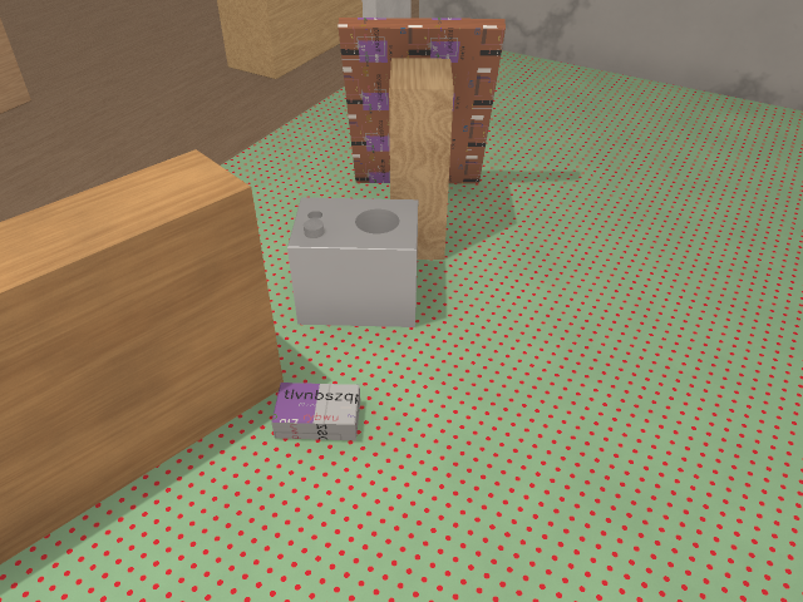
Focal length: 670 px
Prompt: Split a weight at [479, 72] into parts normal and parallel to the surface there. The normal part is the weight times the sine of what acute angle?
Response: 24 deg

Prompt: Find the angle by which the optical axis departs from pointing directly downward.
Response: 49 deg

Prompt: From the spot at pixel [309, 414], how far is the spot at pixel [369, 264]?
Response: 116 mm

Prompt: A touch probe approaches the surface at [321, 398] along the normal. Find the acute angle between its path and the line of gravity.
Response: 0 deg

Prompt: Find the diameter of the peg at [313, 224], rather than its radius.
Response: 14 mm

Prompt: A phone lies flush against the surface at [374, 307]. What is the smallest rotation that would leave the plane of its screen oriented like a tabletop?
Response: 90 deg

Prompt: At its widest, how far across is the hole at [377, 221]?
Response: 33 mm

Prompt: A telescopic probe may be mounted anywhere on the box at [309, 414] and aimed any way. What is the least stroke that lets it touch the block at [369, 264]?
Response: 76 mm

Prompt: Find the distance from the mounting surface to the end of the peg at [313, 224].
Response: 7 mm

